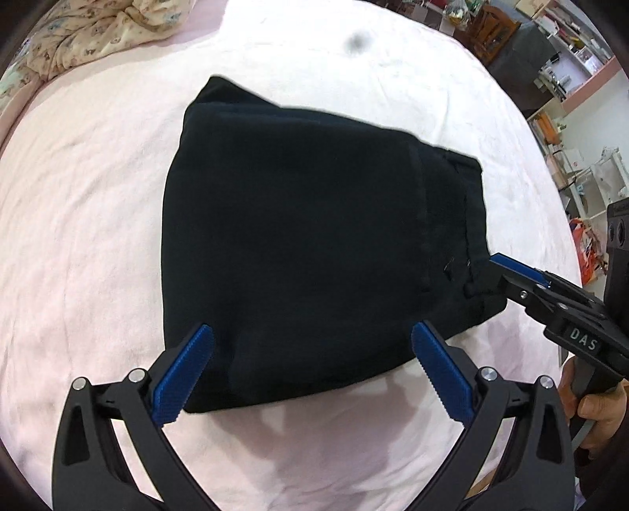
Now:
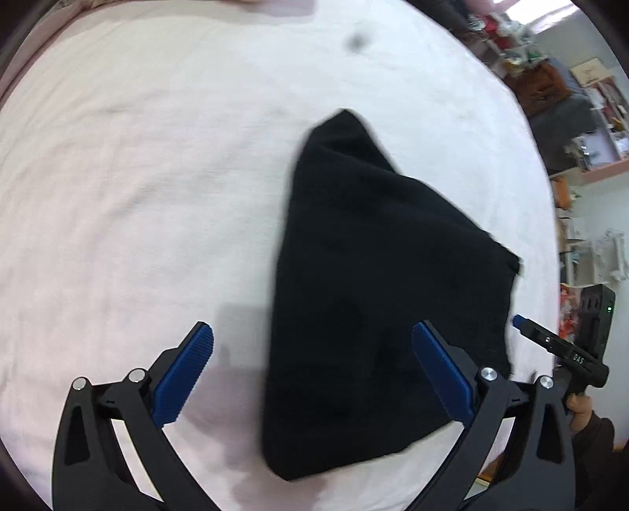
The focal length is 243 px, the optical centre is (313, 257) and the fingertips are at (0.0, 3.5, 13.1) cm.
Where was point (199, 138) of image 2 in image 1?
[127, 140]
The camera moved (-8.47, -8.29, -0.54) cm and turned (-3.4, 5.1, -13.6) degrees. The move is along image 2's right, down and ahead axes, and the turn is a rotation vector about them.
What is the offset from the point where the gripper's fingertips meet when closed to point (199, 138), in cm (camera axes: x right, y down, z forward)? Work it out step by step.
Same point in image 1: (127, 140)
Lens distortion: too large to triangulate
Estimated depth ≈ 15.3 cm
Right of the camera ≈ -8.6 cm
Down from the camera ≈ -9.0 cm
Offset = (right, down, depth) - fingertips = (-8.6, -9.0, 15.3) - (0.0, 3.5, 13.1) = (-8.6, -12.5, 2.2) cm
Between the fingers? no
